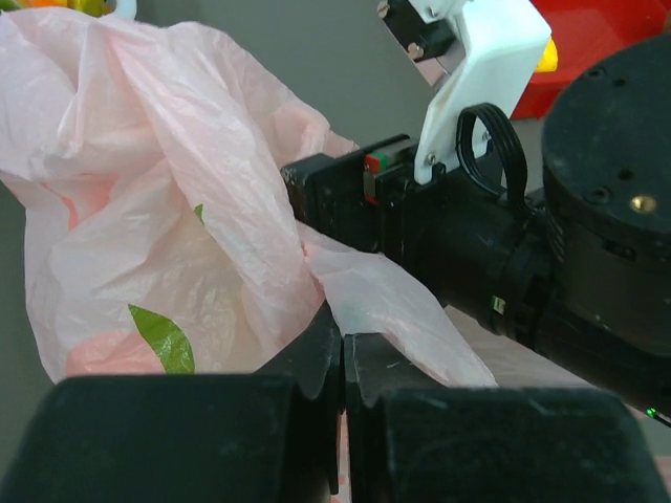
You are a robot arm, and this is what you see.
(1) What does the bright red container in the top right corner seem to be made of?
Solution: Plastic
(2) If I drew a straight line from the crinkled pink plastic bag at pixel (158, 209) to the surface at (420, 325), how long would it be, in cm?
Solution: Roughly 13.1 cm.
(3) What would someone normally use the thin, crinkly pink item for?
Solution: Carrying or holding things
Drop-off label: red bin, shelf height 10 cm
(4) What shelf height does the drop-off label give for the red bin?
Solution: The label gives a shelf height of 10 cm.
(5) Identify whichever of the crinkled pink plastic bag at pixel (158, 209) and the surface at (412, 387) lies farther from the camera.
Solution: The crinkled pink plastic bag at pixel (158, 209) is further away.
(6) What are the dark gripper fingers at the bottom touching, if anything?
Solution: A pink plastic bag
